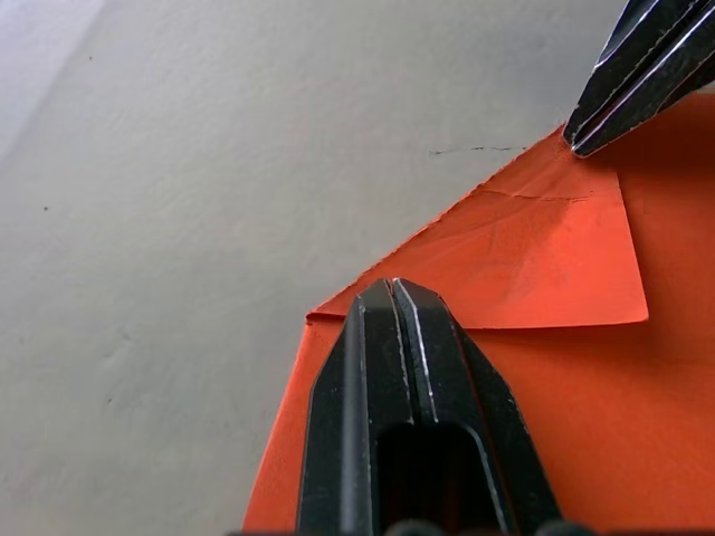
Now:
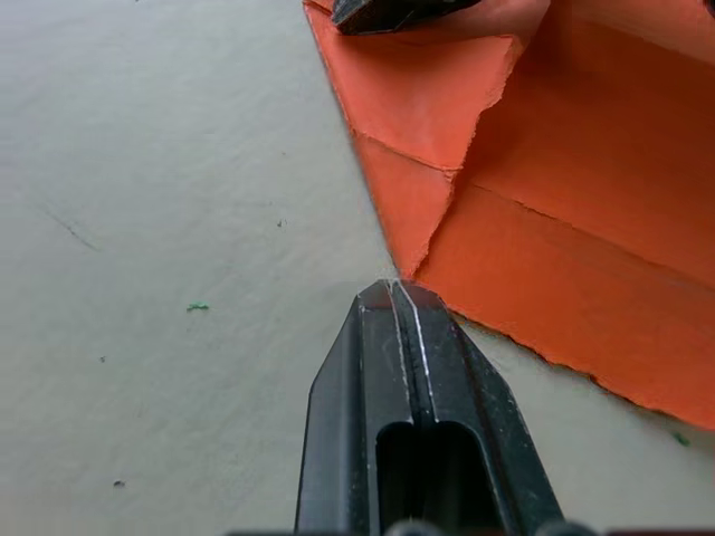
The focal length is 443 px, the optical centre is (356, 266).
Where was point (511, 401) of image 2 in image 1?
on the gripper
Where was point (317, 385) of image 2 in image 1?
on the gripper
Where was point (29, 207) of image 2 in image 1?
out of view
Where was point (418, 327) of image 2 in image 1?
on the gripper
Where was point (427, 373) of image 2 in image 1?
on the gripper
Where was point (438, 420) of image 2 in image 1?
on the gripper
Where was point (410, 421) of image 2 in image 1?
on the gripper
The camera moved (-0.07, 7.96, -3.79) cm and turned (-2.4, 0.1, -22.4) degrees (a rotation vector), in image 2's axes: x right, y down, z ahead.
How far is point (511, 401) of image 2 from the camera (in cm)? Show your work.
Match in image 1: it moves with the camera, so can't triangulate
Depth by eye ~ 6.5 cm
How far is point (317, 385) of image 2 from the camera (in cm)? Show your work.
Match in image 1: it moves with the camera, so can't triangulate
Depth by eye ~ 6.8 cm
